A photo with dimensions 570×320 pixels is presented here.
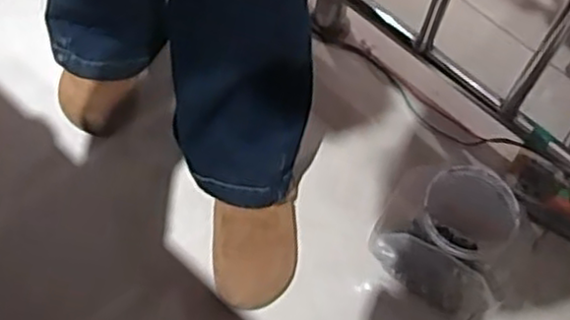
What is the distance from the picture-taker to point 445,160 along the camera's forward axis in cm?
97.2

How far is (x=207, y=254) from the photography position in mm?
897

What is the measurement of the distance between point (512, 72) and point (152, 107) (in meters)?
0.539

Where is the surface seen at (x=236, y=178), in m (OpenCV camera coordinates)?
(-0.056, 0.022, 0.822)

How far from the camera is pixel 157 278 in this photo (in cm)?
88.4

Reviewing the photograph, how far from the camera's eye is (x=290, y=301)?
34.69 inches

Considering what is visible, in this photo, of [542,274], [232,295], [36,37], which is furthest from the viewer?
[36,37]

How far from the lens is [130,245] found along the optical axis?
90.5cm

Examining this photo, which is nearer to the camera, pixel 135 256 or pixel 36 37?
pixel 135 256

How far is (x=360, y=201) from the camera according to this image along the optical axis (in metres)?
0.942

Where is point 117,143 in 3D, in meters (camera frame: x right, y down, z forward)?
(-0.230, -0.023, 0.970)

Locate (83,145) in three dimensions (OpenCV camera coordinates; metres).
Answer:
(-0.275, -0.020, 0.961)

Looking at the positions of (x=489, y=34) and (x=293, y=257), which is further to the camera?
(x=489, y=34)

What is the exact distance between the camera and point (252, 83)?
746mm

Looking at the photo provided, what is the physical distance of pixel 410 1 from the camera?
3.624 feet

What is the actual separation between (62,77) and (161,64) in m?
0.137

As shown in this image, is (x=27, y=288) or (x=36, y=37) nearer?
(x=27, y=288)

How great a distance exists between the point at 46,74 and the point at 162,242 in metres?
0.311

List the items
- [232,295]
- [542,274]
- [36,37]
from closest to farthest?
[232,295] < [542,274] < [36,37]

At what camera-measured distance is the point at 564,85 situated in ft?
3.488

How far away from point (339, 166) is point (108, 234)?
31.9 cm

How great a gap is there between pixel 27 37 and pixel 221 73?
17.70 inches

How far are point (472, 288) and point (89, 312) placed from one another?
47.5cm
